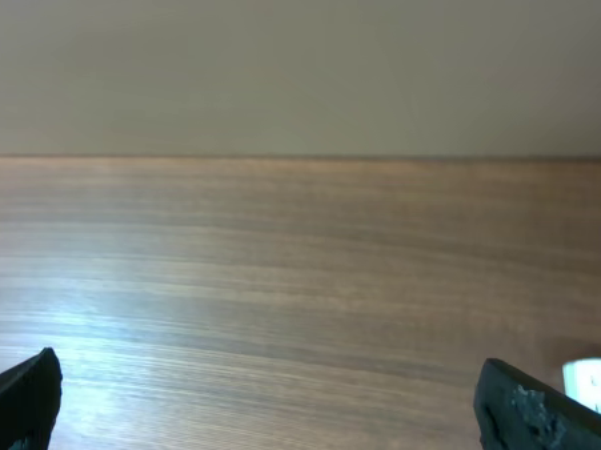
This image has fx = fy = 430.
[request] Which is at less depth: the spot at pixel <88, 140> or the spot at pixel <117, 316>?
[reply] The spot at pixel <117, 316>.
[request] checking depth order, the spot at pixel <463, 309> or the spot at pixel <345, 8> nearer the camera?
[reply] The spot at pixel <345, 8>.
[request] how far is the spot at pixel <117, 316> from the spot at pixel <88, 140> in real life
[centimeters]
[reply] 22.4 cm.
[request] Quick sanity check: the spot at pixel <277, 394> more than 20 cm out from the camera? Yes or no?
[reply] Yes.
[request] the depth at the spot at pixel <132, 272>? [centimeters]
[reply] 46.6 cm.
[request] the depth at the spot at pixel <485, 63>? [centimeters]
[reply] 36.7 cm.
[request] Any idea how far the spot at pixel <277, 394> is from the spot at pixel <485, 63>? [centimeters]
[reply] 34.1 cm.
